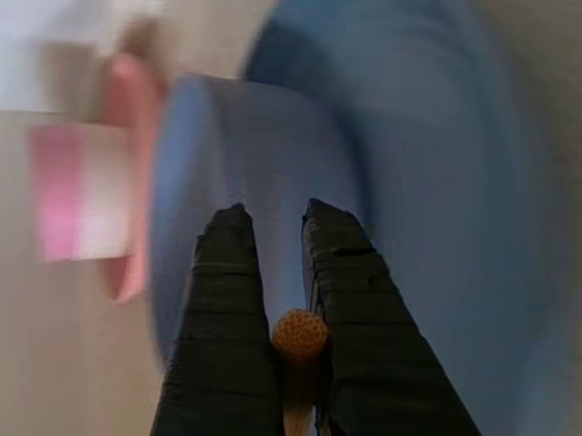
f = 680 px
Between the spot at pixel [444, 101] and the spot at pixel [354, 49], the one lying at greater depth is the spot at pixel [354, 49].
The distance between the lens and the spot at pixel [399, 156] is 222 mm.
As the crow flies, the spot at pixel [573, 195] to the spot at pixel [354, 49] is 93 mm.
